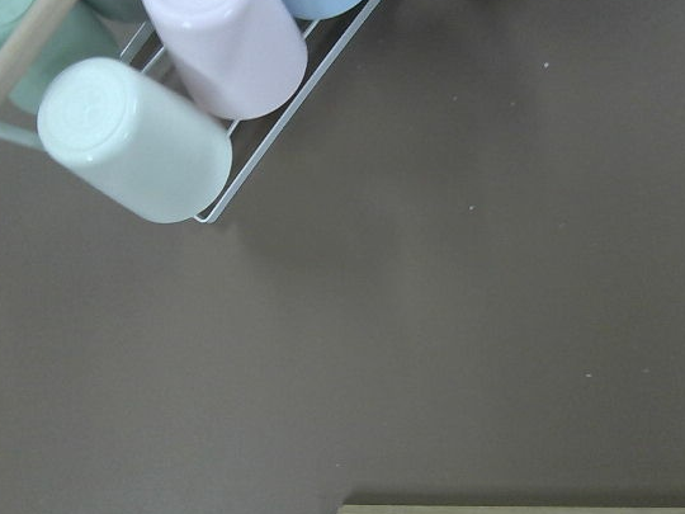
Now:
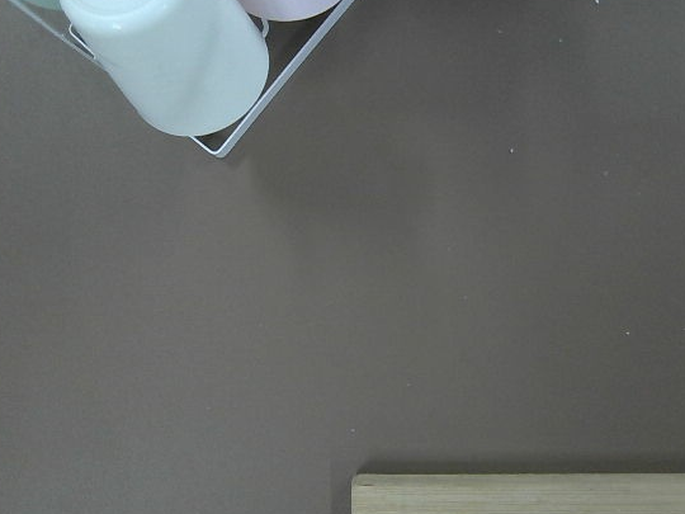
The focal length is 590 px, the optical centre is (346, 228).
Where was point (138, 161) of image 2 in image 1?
[141, 232]
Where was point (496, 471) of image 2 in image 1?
[468, 504]
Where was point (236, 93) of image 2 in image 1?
[202, 189]
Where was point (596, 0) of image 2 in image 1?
[546, 64]
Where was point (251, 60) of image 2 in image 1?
[211, 163]
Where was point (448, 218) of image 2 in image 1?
[415, 273]
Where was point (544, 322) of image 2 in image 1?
[508, 367]
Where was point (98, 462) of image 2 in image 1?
[119, 497]
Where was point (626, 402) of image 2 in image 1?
[587, 440]
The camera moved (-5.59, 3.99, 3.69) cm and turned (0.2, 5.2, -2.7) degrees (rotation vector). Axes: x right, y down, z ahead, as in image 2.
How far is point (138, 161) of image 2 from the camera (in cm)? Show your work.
Same point in image 1: (141, 232)
Lens distortion: small
Corrected for the turn = (141, 232) rotated by (-0.2, -5.2, 2.7) degrees = (79, 223)
Disparity in y = 223 - 161 = 62 px
Pixels from centre = 223 - 228 = -5 px
Depth = (focal length × move down - pixels from centre × move ahead) / disparity = (590 × 3.99 - (-5) × 3.69) / 62 = (2354.1 - (-18.45)) / 62 = 2372.55 / 62 = 38.3 cm
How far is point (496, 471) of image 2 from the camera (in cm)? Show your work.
Same point in image 1: (468, 504)
Lens distortion: small
Corrected for the turn = (468, 504) rotated by (-0.2, -5.2, 2.7) degrees = (400, 507)
Disparity in x = 400 - 496 = -96 px
Pixels from centre = 400 - 346 = 54 px
Depth = (focal length × move right - pixels from centre × move ahead) / disparity = (590 × (-5.59) - 54 × 3.69) / (-96) = (-3298.1 - 199.26) / (-96) = -3497.36 / (-96) = 36.4 cm
